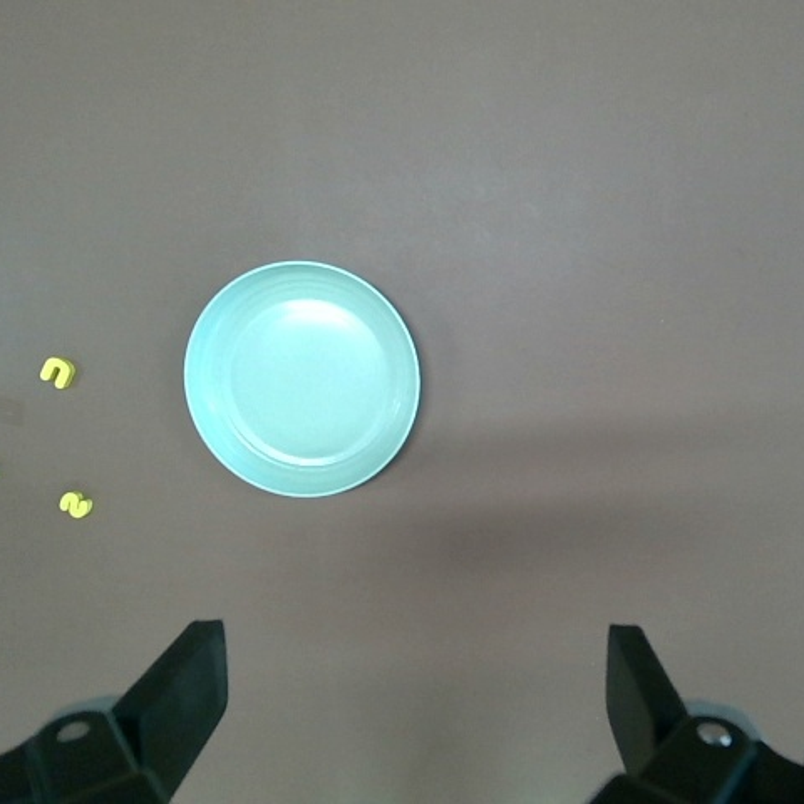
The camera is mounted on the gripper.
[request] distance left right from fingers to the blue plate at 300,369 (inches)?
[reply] left 5.1 in
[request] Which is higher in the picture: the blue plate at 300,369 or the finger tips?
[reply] the blue plate at 300,369
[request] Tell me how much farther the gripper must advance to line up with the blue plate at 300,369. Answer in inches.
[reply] roughly 16.1 in
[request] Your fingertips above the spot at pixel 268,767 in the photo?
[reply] yes
